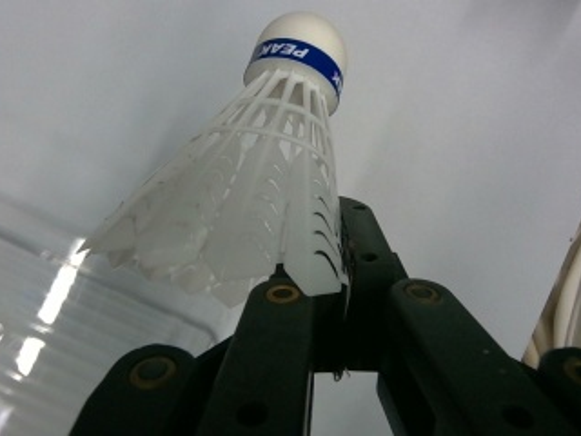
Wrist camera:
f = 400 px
At which pixel can you see a shuttlecock, and how far away, in centimeters? Format: JSON
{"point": [262, 171], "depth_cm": 10}
Can you tell how far the surface at (x=525, y=237) is from the camera (centimeters)? No need to be exact. Format: JSON
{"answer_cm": 27}
